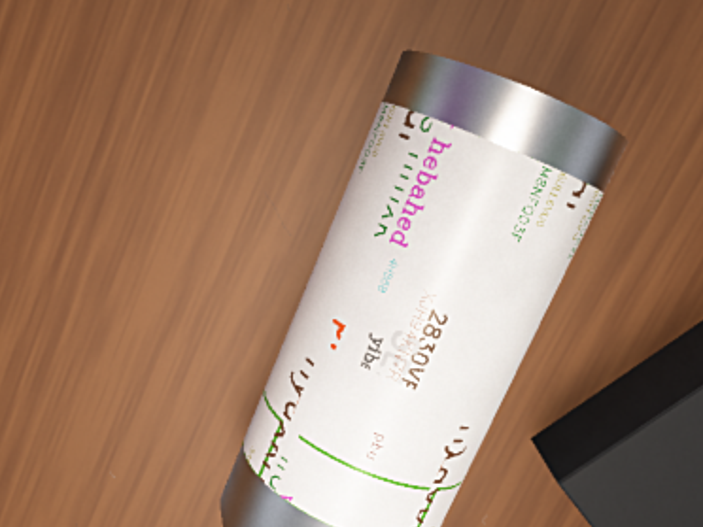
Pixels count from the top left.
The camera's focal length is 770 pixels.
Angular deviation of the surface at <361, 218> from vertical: 34°
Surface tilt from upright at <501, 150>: 85°
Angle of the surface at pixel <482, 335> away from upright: 67°
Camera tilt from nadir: 10°
